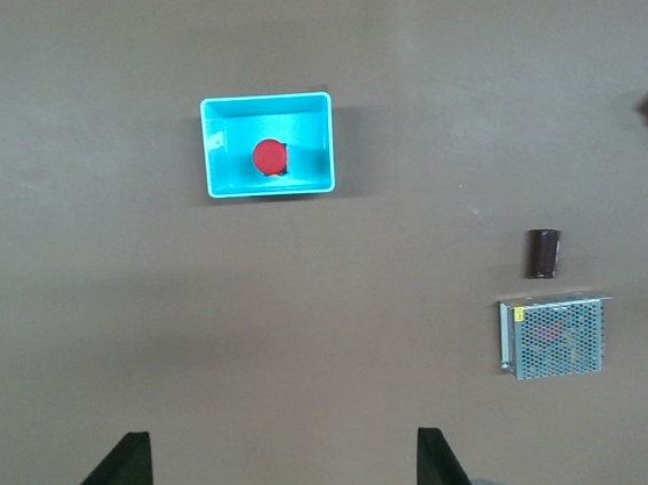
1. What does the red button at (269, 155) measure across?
approx. 0.037 m
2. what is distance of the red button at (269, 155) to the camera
approx. 0.489 m
